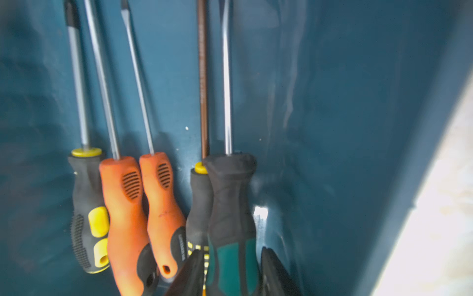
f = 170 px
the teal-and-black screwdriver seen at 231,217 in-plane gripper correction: Left: 0.1 in, up: 1.2 in
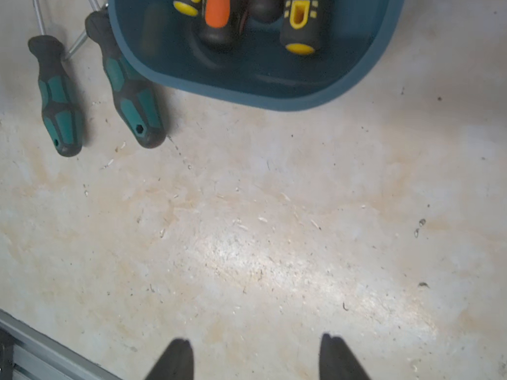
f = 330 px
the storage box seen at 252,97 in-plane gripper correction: Left: 0.2 in, up: 1.5 in
